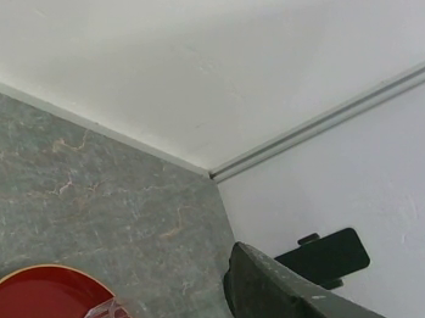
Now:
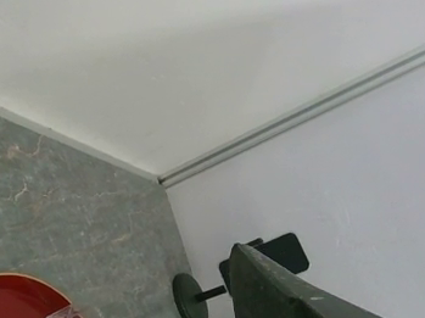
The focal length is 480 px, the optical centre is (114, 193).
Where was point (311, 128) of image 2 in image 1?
[372, 117]
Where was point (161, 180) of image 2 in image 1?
[212, 175]
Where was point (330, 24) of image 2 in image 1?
[391, 4]
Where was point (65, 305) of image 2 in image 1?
[108, 298]
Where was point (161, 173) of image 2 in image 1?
[212, 168]
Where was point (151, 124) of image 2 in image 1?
[200, 117]
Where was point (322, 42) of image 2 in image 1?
[382, 23]
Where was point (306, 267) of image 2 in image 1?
[366, 264]
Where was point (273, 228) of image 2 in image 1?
[330, 223]
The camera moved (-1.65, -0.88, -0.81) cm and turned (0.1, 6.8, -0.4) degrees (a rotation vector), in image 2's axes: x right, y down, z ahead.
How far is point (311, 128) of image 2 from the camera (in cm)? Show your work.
Same point in image 1: (372, 117)
Lens distortion: small
With the camera's turn undone = (372, 117) rotated by (-0.1, -6.8, 0.4) degrees = (303, 123)
Parallax in x = 303 − 311 = -8 px, too small to triangulate
Depth ≈ 98.4 cm
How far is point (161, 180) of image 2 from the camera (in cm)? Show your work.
Same point in image 1: (212, 175)
Lens distortion: small
With the camera's turn undone = (212, 175) rotated by (-0.1, -6.8, 0.4) degrees = (154, 177)
Parallax in x = 154 − 161 = -7 px, too small to triangulate
Depth ≈ 112.3 cm
